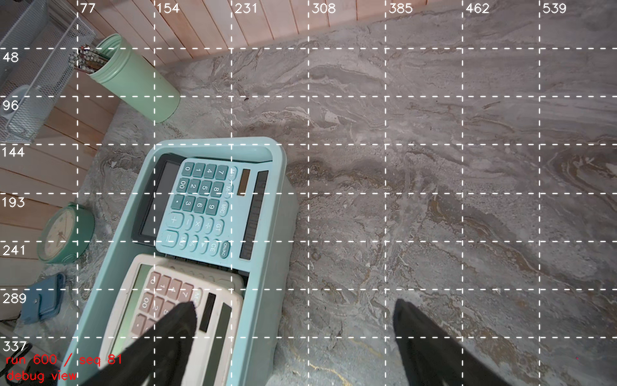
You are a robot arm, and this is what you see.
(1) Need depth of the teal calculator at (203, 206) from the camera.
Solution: ~26.7 cm
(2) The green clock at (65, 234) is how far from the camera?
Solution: ~49.3 cm
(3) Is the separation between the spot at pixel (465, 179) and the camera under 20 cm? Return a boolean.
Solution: false
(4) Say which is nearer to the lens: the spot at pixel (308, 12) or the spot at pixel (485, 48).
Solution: the spot at pixel (485, 48)
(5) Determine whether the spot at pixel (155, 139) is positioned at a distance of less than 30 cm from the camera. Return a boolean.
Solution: false
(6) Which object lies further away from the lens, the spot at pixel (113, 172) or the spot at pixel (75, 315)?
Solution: the spot at pixel (113, 172)
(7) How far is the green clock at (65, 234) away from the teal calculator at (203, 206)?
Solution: ~47.7 cm
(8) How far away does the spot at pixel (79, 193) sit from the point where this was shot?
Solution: ~59.5 cm
